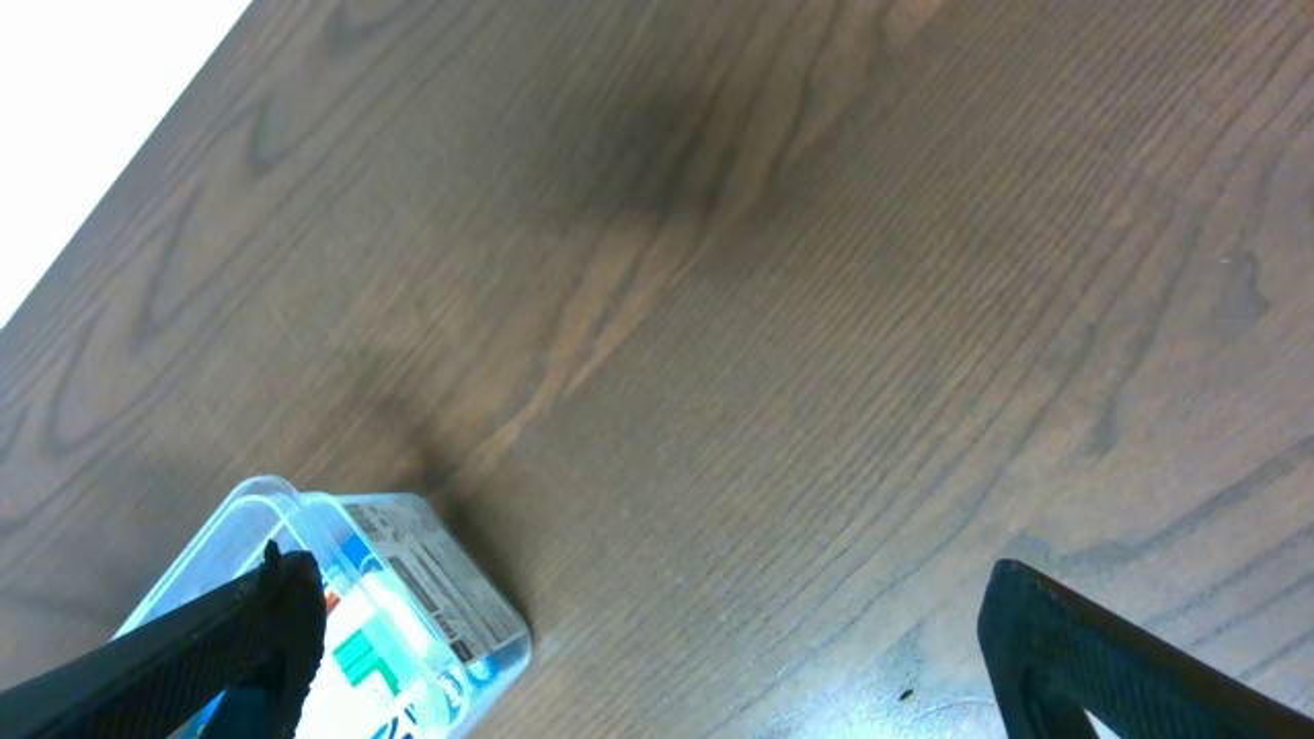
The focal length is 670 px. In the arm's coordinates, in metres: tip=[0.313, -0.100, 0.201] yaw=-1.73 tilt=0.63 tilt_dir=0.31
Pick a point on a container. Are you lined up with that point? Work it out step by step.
Container: pixel (426, 637)
Where the gripper would land if it went straight down: (801, 503)
Offset right in the picture ≈ -0.146 m
Offset up in the picture ≈ -0.054 m
Picture right, in the arm's axes = (cos(yaw), sin(yaw)) = (cos(-1.73), sin(-1.73)) = (-0.159, -0.987)
Picture up, in the arm's axes = (-sin(yaw), cos(yaw)) = (0.987, -0.159)
Move = offset right · picture right + offset up · picture up = -0.146 · (-0.159, -0.987) + (-0.054) · (0.987, -0.159) = (-0.030, 0.153) m
Target = tip + move = (0.313, -0.100) + (-0.030, 0.153) = (0.283, 0.053) m
Length of the move = √((-0.030)² + 0.153²) = 0.156 m
Lined up (within 0.02 m)? 0.156 ≥ 0.02, so no
